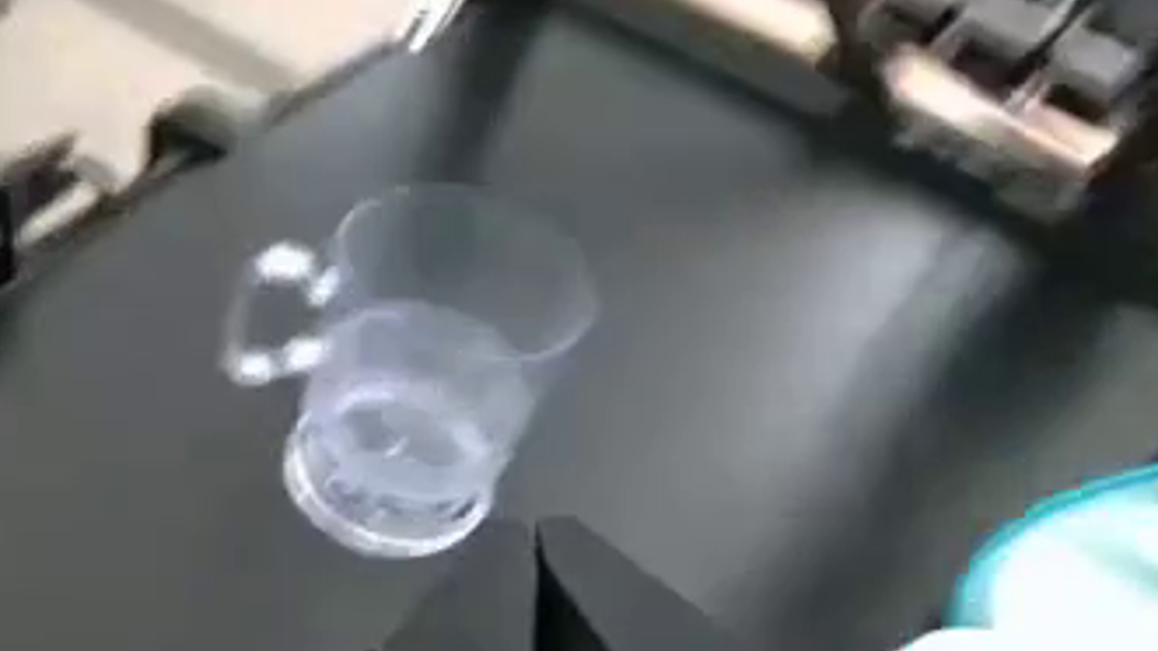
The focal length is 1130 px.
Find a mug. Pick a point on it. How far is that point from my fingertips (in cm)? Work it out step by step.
Where the fingertips would meet: pixel (531, 557), depth ≈ 10.9 cm
Mug: pixel (446, 288), depth ≈ 33.9 cm
Ahead = object depth - fingertip depth = 33.9 - 10.9 = 23.0 cm
Right of the fingertips ≈ -0.3 cm
Down from the fingertips ≈ -4.1 cm
Straight-line distance = sqrt(ahead^2 + right^2 + down^2) = sqrt(23.0^2 + (-0.3)^2 + (-4.1)^2) = 23.4 cm
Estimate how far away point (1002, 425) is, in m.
0.468
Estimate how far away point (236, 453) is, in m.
0.357
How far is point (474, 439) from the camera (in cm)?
32.2
